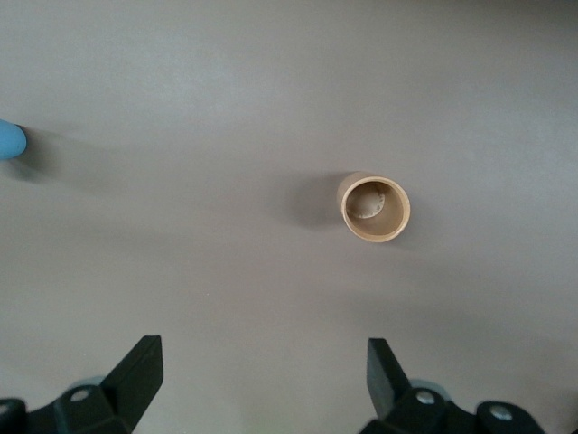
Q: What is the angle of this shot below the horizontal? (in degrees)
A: About 78 degrees
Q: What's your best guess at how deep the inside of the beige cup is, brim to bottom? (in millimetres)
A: About 118 mm
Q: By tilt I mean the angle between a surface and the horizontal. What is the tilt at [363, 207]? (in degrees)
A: About 3 degrees
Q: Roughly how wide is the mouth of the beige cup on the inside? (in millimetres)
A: About 75 mm
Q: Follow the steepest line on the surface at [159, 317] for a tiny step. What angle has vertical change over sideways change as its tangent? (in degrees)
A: About 0 degrees
